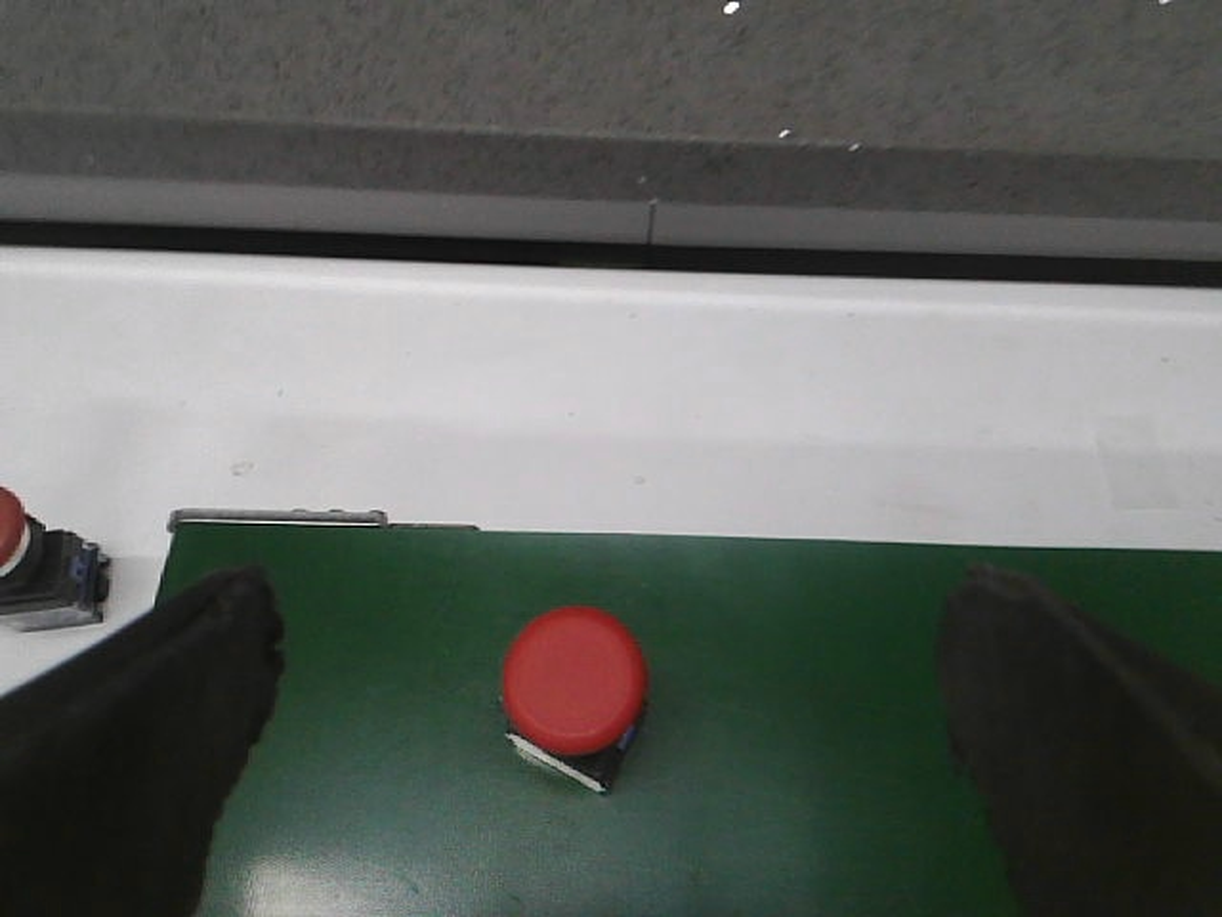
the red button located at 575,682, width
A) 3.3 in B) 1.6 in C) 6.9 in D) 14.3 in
B
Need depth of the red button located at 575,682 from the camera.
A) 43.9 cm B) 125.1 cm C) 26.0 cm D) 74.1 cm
C
